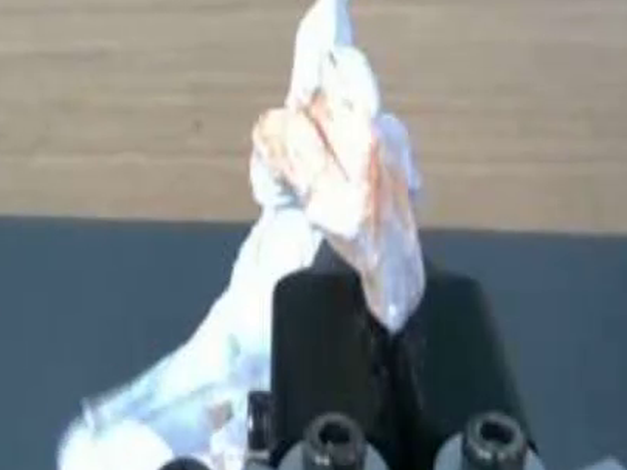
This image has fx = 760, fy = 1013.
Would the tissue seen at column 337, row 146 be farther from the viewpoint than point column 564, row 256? no
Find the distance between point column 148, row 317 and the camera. 0.233 m
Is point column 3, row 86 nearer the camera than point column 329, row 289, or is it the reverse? point column 329, row 289
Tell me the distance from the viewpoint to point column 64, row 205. 0.259 m
